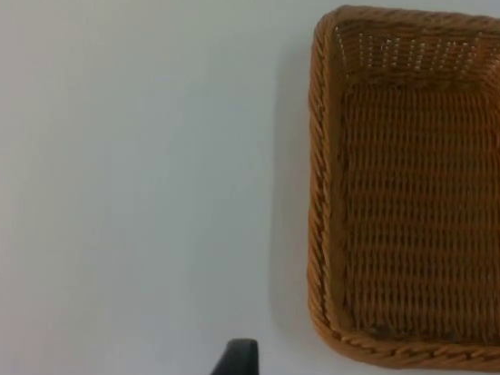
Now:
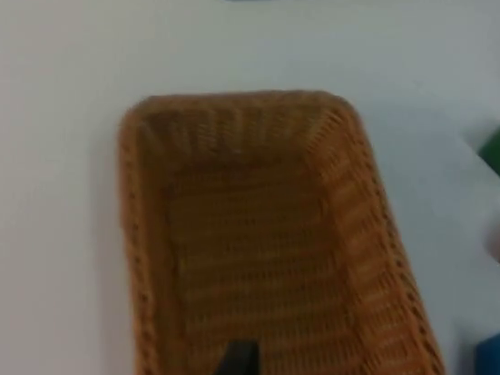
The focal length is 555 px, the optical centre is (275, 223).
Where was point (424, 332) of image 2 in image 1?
out of view
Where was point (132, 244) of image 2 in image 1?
[317, 123]
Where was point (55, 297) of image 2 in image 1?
[235, 173]
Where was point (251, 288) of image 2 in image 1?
[413, 197]
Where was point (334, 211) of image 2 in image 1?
out of view
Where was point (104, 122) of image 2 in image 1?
[293, 37]
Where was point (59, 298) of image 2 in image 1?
[238, 174]
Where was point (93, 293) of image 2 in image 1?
[267, 176]
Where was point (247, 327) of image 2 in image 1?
[405, 229]
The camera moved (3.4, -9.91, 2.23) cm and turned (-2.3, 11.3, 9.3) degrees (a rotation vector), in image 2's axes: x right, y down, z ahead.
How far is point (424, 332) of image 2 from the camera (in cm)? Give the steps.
Match in image 1: out of view, so can't triangulate
Depth ≈ 38.5 cm
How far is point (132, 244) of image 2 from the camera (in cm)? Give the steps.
Match in image 1: (317, 123)
Lens distortion: small
Without the rotation = (317, 123) rotated by (2.3, -11.3, -9.3) degrees = (189, 102)
Parallax in y = 102 - 244 = -142 px
Pixels from centre = 102 - 223 = -121 px
Depth = (focal length · move down - pixels from centre · move ahead) / parallax = (555 · (-9.91) - (-121) · 2.23) / (-142) = (-5500.05 - (-269.83)) / (-142) = -5230.22 / (-142) = 36.8 cm
